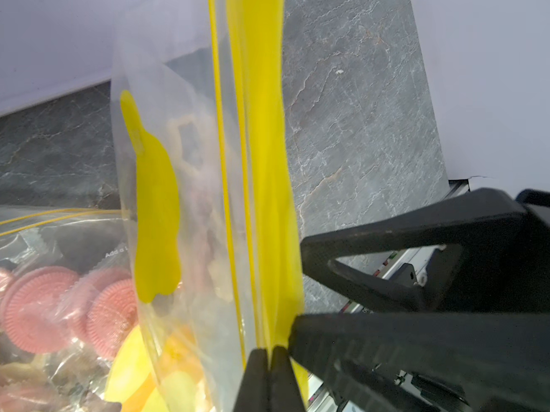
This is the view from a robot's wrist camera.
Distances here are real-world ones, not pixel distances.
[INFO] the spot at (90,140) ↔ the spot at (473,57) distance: 492 millimeters
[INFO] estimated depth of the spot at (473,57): 415 millimeters
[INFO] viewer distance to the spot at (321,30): 307 millimeters
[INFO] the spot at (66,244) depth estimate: 181 millimeters
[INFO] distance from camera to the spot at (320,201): 315 millimeters
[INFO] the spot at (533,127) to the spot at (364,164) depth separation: 59 millimeters
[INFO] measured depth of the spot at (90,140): 188 millimeters
